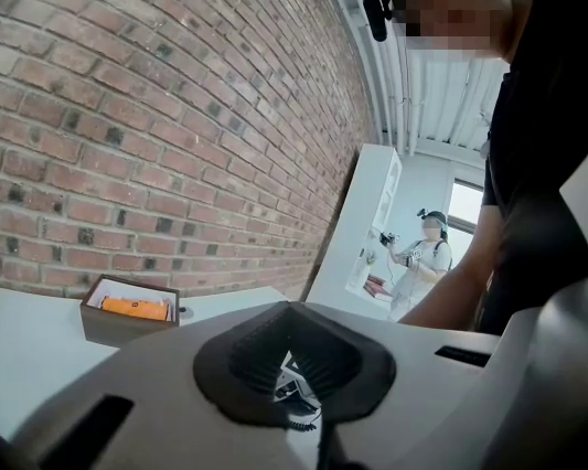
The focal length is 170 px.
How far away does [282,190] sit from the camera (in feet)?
2.415

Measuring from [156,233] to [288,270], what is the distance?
0.797 metres

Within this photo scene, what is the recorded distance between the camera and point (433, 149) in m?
1.868

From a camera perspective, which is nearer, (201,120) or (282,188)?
(201,120)

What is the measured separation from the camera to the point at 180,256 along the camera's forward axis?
0.455 m

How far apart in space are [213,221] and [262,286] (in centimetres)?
49.5

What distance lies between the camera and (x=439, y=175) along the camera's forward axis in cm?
188.9

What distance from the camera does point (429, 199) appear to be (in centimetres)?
194.6

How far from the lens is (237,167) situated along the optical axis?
507 mm

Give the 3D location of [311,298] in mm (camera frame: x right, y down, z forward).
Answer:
(147, 526, 1348)

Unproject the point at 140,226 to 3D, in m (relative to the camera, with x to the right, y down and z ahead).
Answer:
(-0.390, -0.013, 0.332)

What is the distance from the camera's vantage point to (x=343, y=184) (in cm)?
132.7

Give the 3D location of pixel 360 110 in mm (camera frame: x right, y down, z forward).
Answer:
(584, -1054, 1163)

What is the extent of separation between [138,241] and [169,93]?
383 mm

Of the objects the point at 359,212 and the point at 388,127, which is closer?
the point at 359,212

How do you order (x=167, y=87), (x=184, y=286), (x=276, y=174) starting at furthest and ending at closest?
(x=276, y=174)
(x=184, y=286)
(x=167, y=87)

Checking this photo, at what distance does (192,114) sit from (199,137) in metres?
0.065

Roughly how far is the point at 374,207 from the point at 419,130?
75.06 inches

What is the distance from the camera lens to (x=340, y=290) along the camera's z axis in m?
1.250

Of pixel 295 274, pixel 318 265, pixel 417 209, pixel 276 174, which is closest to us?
pixel 276 174

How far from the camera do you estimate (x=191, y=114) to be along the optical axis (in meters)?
0.323

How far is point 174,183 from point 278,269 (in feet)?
2.335

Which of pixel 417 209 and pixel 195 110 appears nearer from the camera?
pixel 195 110
